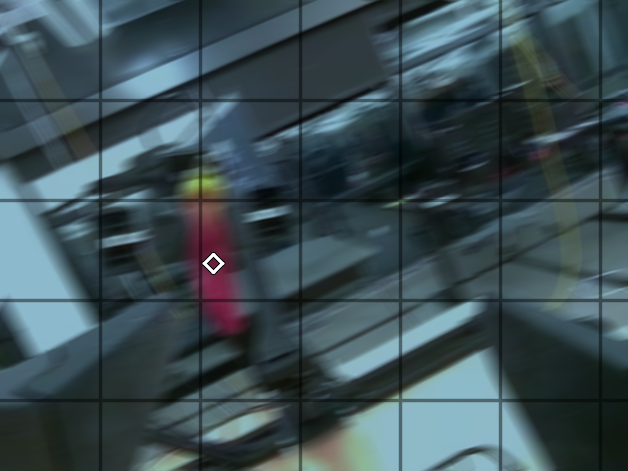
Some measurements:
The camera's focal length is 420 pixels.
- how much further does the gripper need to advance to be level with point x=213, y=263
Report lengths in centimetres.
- 20 centimetres
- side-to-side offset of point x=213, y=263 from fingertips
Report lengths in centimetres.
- left: 7 centimetres
